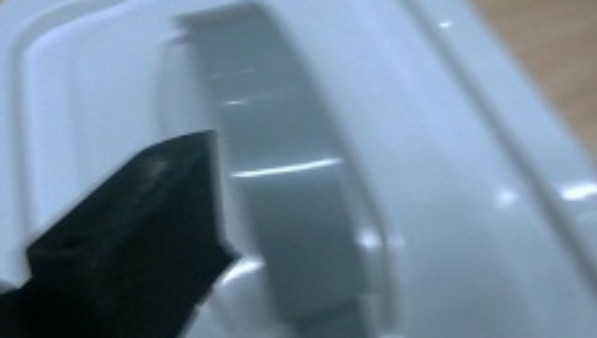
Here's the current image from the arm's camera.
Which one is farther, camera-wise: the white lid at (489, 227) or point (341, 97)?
point (341, 97)
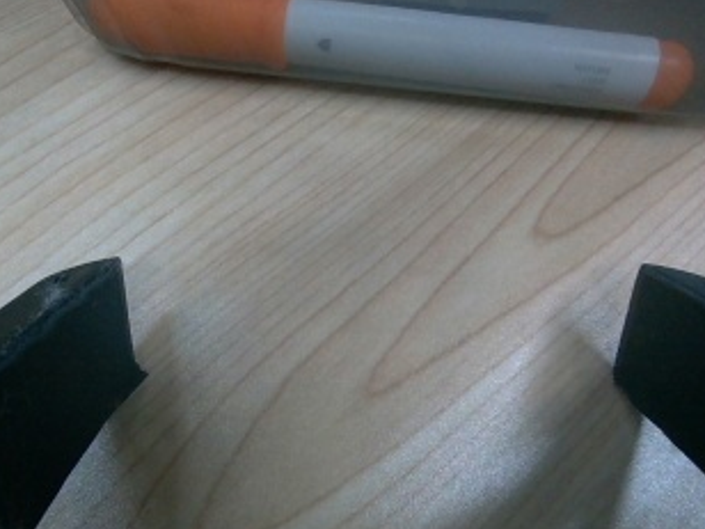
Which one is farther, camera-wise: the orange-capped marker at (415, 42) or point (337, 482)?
the orange-capped marker at (415, 42)
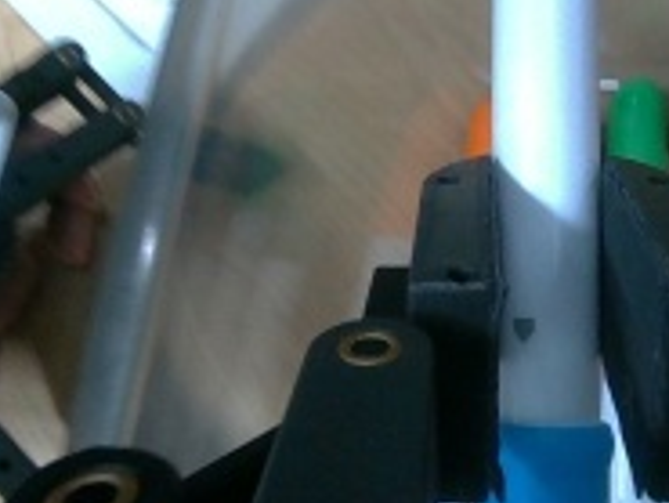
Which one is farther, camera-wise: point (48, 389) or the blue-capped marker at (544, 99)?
point (48, 389)
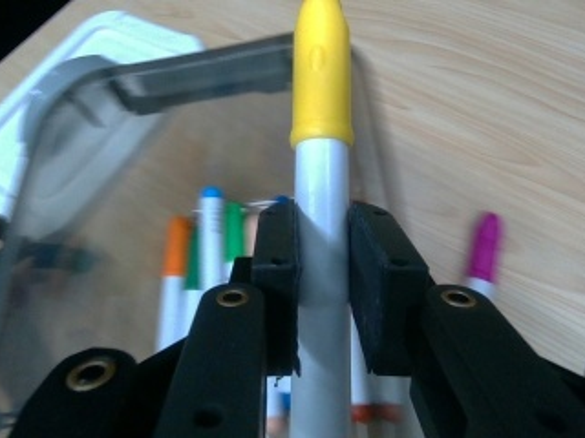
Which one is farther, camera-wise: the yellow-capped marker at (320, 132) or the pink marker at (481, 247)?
the pink marker
